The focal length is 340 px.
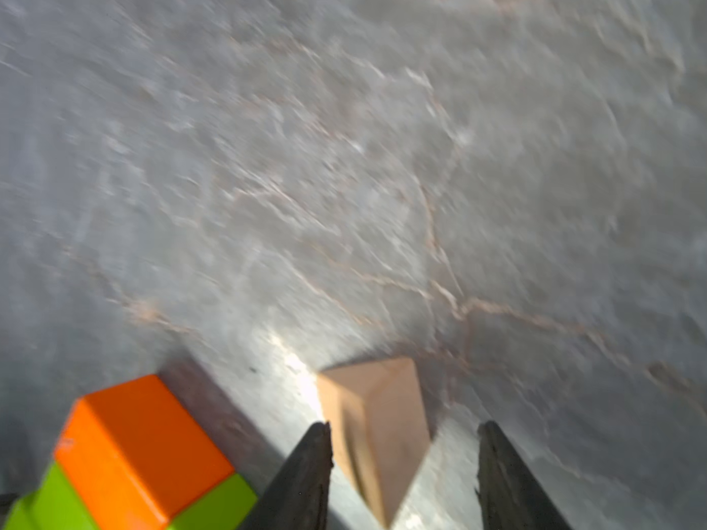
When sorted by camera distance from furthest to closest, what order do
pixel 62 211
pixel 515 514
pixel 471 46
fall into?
pixel 62 211, pixel 471 46, pixel 515 514

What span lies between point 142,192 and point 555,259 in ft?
0.60

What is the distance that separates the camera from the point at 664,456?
8.5 centimetres

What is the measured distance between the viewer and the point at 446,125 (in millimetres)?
110

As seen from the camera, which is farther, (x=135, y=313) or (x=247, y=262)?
(x=135, y=313)

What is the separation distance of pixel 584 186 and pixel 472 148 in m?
0.04

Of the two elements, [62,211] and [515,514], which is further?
[62,211]

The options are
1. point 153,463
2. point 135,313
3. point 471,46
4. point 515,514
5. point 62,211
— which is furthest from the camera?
point 62,211

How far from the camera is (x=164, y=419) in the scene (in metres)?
0.16

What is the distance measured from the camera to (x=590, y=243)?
0.09 m

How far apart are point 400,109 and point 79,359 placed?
20.4cm

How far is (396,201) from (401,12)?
0.205 feet

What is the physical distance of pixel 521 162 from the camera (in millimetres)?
99

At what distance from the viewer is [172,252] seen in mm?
170

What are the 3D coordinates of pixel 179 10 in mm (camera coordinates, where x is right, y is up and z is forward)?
(-79, 110, 166)

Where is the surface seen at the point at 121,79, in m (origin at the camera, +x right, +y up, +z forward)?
(-0.114, 0.087, 0.185)

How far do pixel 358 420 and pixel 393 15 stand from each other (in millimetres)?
127

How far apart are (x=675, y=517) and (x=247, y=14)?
219mm

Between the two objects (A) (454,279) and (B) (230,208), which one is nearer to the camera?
(A) (454,279)

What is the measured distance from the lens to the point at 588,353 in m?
0.09

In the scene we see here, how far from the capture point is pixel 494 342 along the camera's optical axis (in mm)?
104

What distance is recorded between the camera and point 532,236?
9.8cm

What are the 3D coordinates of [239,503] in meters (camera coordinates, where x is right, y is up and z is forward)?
(-0.042, -0.085, 0.141)
